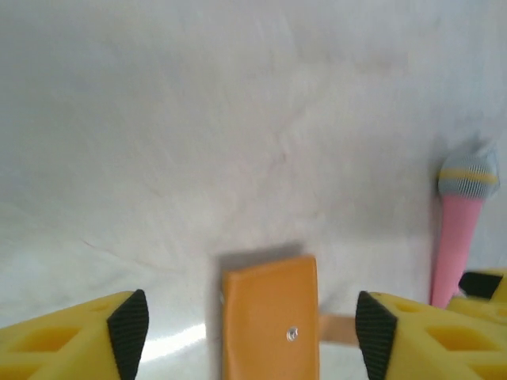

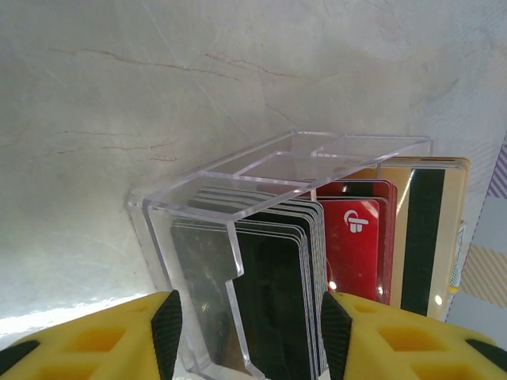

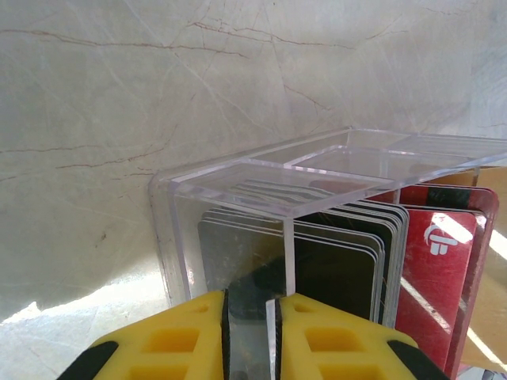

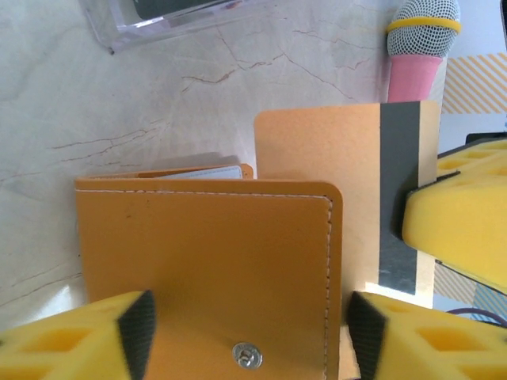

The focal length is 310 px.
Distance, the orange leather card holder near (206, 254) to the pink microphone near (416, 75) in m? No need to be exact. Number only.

0.24

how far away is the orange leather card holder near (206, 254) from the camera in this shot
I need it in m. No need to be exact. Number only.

0.08

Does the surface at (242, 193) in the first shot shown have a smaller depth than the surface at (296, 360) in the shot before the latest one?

no

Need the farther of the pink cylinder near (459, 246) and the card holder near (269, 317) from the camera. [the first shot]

pink cylinder

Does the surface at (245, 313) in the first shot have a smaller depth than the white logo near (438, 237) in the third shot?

no

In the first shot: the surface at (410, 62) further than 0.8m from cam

no

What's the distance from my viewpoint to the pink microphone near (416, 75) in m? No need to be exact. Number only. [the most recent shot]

0.25

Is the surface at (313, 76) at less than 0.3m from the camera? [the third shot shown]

yes

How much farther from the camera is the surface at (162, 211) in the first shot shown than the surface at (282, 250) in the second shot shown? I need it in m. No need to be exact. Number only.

0.06

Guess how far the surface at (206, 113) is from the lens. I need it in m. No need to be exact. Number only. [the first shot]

0.19

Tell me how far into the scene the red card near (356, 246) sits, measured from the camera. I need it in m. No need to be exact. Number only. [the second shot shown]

0.14

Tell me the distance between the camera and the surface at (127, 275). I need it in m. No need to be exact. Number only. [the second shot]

0.13

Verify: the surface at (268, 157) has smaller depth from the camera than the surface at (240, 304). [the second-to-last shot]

no

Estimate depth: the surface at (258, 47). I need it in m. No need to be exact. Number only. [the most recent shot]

0.15

